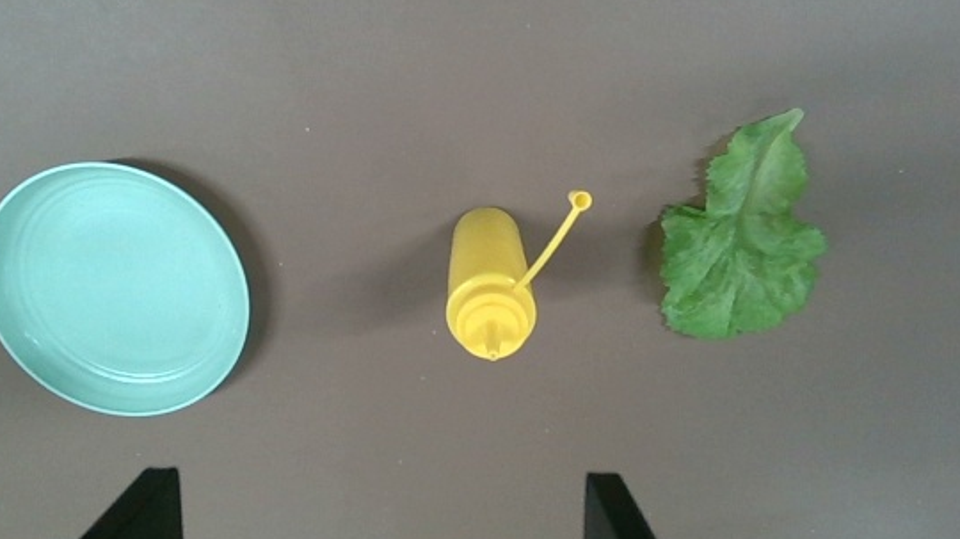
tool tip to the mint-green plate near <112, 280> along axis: 35.3 centimetres
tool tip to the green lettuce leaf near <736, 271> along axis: 32.3 centimetres
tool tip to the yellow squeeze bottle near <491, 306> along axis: 19.1 centimetres
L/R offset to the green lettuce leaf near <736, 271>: Right 22.9 centimetres
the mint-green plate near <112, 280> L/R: Left
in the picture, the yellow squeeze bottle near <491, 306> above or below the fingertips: Above
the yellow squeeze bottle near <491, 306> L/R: Right
